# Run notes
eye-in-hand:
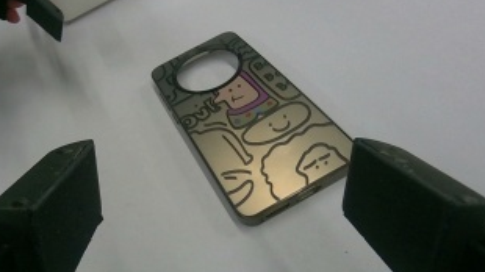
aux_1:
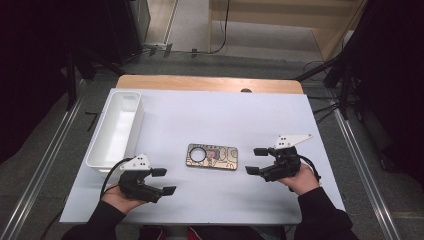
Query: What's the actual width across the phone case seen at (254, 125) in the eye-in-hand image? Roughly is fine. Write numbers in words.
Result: seventy-eight millimetres
